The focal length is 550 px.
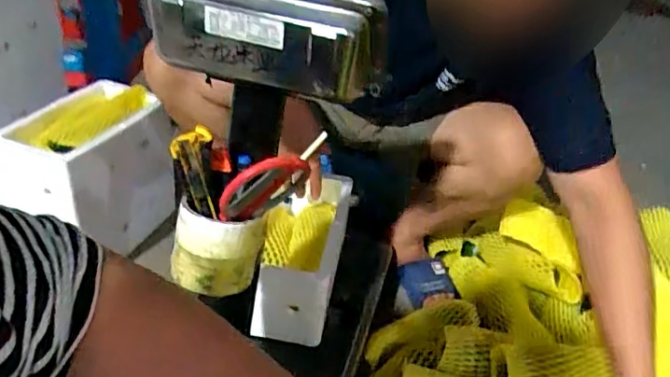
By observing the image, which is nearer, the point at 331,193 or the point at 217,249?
the point at 217,249

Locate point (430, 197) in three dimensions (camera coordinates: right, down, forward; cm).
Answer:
(17.4, 1.6, 99.6)

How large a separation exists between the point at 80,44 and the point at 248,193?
1.306m

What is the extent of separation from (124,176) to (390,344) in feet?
1.907

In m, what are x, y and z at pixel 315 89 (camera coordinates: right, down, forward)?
(-0.018, -0.095, 0.525)

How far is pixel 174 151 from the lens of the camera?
55.2cm

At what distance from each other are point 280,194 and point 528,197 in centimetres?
60.0

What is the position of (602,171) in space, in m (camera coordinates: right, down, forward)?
(0.338, -0.022, 0.686)

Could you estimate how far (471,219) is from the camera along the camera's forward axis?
112.6 centimetres

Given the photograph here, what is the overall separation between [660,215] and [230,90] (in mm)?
873

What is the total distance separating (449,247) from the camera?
1170mm

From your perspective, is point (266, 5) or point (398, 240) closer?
point (266, 5)

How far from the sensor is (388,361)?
0.878m

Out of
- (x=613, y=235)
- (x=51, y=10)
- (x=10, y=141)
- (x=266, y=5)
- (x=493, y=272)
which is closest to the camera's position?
(x=266, y=5)

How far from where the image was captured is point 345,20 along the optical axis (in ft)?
1.628

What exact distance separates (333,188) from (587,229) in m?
0.426

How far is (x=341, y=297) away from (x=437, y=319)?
0.589 feet

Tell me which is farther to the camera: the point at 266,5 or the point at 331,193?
the point at 331,193

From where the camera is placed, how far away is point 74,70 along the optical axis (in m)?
1.411

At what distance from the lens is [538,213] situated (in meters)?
0.982

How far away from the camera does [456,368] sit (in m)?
0.808

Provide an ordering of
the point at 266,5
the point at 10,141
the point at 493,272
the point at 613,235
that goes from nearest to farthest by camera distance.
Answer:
the point at 266,5
the point at 613,235
the point at 10,141
the point at 493,272

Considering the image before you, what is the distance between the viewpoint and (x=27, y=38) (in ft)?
3.608
